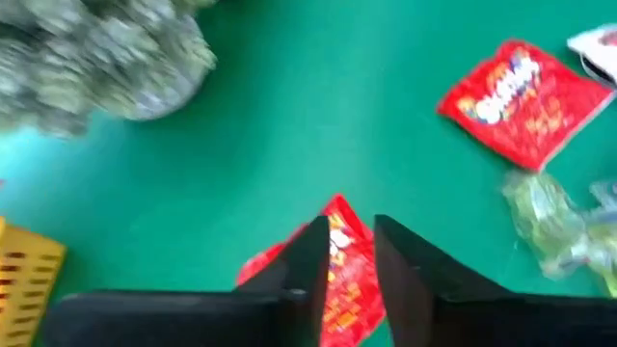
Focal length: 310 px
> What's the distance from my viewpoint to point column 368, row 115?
21.6 cm
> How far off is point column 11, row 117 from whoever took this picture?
15.2 cm
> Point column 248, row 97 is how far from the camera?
23.3 cm
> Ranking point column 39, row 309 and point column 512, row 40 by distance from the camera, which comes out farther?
point column 512, row 40
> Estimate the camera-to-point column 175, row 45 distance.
16.0 cm
